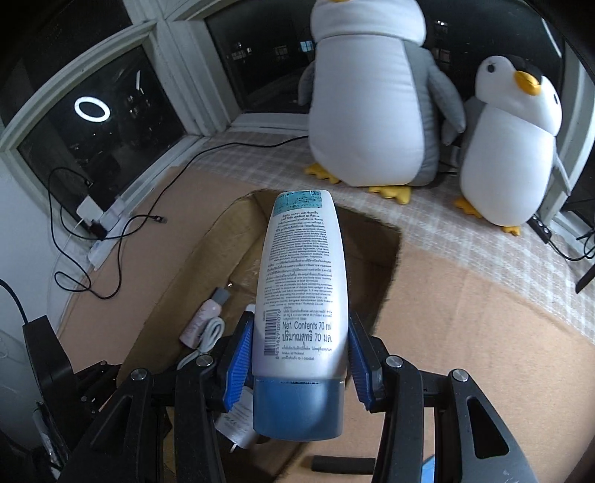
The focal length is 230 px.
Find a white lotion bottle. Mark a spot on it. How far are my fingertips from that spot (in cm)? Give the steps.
Where the fingertips would meet: at (300, 320), depth: about 12.9 cm
White lotion bottle: at (300, 317), depth: about 9.8 cm
Forward = object depth - fingertip depth = 9.8 - 12.9 = -3.1 cm
Right of the fingertips: about 0.0 cm
Down from the fingertips: about -1.0 cm
Straight-line distance = sqrt(forward^2 + right^2 + down^2) = sqrt((-3.1)^2 + 0.0^2 + (-1.0)^2) = 3.3 cm
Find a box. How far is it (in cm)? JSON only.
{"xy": [226, 257], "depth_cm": 23.8}
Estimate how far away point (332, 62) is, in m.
0.176
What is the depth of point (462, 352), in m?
0.158
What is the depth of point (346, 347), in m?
0.098
